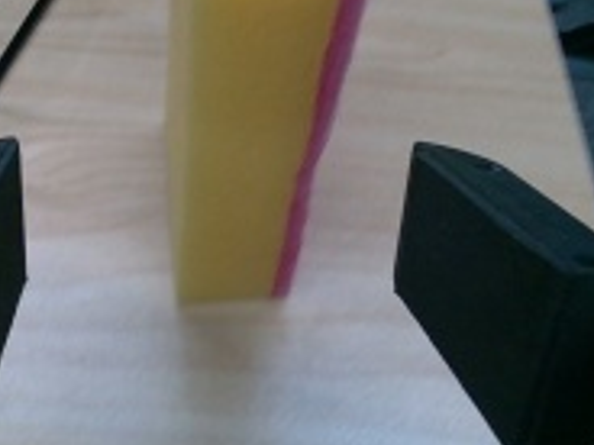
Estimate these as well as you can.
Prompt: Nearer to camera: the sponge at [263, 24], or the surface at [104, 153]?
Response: The sponge at [263, 24] is nearer the lens.

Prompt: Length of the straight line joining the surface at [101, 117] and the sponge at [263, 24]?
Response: It comes to 125mm.

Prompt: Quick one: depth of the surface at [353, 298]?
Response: Somewhere near 198mm.

